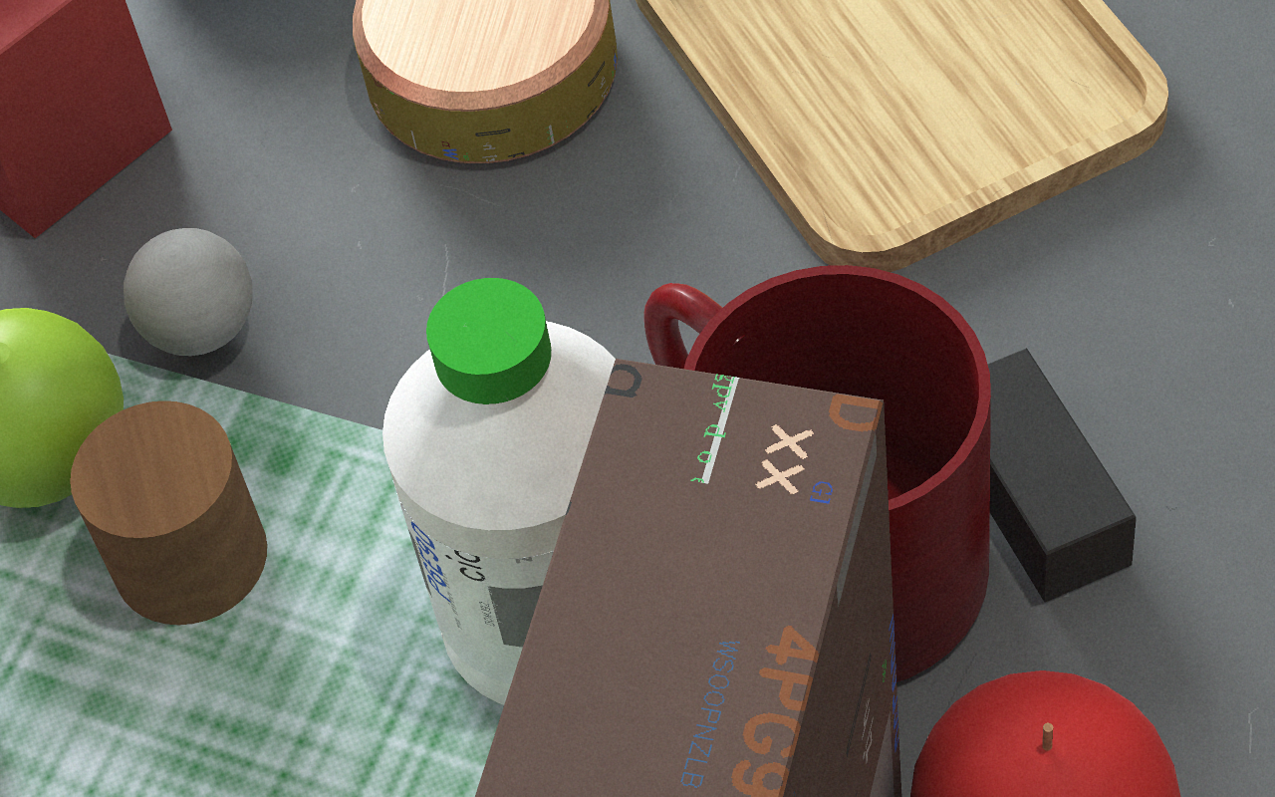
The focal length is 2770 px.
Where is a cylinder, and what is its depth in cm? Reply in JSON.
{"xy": [169, 512], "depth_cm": 78.1}
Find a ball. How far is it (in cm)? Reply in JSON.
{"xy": [187, 291], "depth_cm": 84.3}
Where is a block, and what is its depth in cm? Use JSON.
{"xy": [1051, 485], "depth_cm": 78.6}
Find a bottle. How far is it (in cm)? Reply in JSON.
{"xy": [491, 463], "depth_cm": 70.2}
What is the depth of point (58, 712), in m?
0.80
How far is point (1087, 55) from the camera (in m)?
0.91
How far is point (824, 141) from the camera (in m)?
0.90
